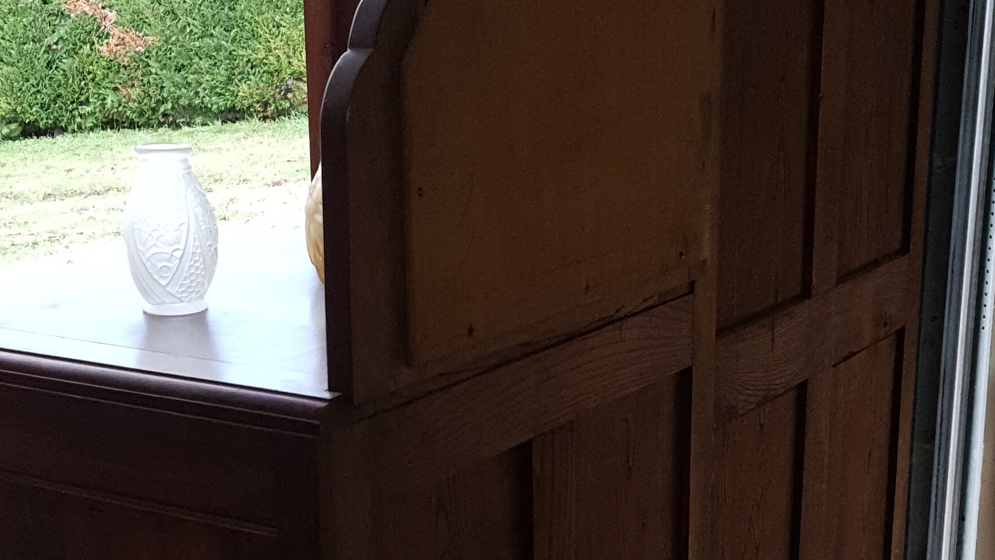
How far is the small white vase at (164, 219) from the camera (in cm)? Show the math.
Edges: (170, 144), (170, 316)
True size ≈ 15.6 cm
Size in the image = 316 - 144 = 172 px
Focal length ≈ 1720 px
Depth = focal length * true size / size in the image = 1720 * 15.6 / 172 = 156.0 cm
